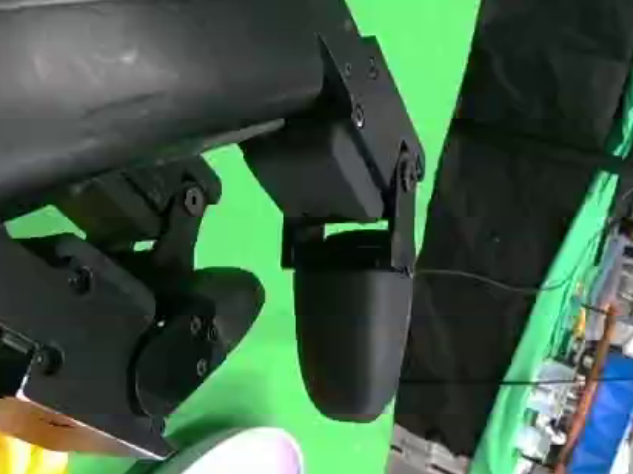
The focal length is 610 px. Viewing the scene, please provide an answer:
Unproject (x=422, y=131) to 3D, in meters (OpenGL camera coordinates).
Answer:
(0.081, 0.080, -0.464)

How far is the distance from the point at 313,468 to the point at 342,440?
5.0 cm

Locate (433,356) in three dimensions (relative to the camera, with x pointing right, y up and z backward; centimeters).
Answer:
(20.8, -21.3, -106.5)

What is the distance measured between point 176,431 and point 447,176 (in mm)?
742

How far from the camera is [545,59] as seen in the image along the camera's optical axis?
0.848 metres

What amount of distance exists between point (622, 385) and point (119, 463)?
1004 mm

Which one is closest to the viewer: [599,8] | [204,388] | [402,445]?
[204,388]

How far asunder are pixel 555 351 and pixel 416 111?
0.796 meters

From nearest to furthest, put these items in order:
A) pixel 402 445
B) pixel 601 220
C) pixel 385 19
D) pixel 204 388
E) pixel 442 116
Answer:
pixel 204 388
pixel 385 19
pixel 442 116
pixel 601 220
pixel 402 445

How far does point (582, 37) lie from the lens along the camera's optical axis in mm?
819

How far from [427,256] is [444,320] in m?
0.119

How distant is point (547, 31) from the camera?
0.841 meters

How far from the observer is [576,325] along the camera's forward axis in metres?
1.259

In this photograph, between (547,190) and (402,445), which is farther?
(402,445)

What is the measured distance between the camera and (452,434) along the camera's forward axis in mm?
1092

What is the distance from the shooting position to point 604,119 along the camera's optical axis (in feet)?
2.701

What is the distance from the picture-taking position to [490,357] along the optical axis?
1.010 m

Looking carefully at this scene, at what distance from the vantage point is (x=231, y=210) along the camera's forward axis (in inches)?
10.83

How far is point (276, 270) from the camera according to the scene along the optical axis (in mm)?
325

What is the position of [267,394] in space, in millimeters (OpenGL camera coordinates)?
(-29, -94, -357)

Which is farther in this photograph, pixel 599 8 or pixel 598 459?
pixel 598 459

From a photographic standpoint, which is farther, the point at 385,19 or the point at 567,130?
the point at 567,130

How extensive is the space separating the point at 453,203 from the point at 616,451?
0.546 meters
